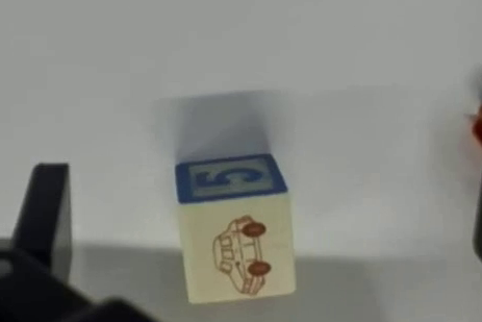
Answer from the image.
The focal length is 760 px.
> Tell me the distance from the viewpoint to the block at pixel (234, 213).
approx. 20.3 cm
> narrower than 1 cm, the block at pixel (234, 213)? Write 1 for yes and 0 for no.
0
